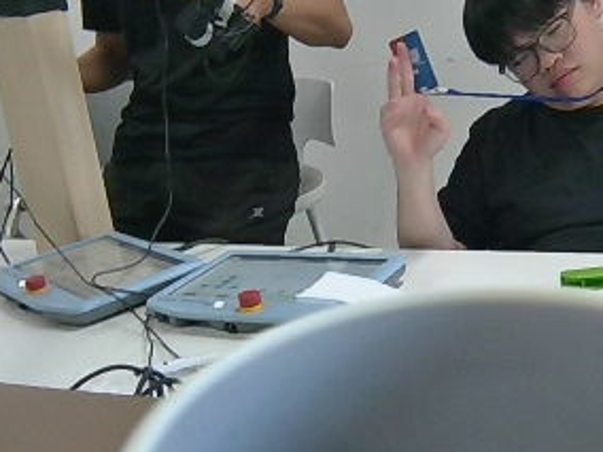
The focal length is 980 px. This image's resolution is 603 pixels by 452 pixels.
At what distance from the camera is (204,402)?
117mm

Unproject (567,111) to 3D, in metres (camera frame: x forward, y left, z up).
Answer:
(1.532, -0.421, 0.182)

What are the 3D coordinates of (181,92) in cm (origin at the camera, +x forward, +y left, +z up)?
(189.7, 22.2, 25.0)

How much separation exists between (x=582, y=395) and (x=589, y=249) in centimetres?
136.2

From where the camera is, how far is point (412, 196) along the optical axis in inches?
58.89

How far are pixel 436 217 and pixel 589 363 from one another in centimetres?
138.9

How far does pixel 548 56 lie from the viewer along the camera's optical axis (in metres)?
1.489

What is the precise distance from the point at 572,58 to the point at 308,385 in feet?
4.737

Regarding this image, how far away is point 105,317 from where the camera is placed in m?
1.342

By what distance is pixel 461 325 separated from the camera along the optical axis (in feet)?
0.450

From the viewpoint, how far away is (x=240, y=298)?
1219 mm

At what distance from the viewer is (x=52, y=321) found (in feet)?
4.522

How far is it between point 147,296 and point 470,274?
44.3cm

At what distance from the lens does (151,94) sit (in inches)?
75.74

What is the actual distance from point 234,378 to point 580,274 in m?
1.170

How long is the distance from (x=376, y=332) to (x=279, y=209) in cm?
178.7

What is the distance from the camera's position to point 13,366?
1.235 metres

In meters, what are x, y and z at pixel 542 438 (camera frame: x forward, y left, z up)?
(0.138, -0.035, -0.031)
